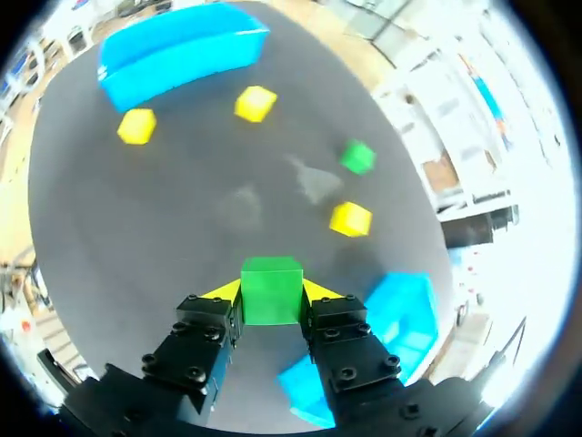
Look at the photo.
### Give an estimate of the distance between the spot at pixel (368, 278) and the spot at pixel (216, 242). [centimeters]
It's about 19.6 centimetres.

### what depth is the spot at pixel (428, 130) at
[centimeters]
It's about 94.3 centimetres away.

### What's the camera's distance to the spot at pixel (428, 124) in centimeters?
Maybe 95.9 centimetres.

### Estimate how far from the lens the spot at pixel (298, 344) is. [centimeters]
18.9 centimetres from the camera.

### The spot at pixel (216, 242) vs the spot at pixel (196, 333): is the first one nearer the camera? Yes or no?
No

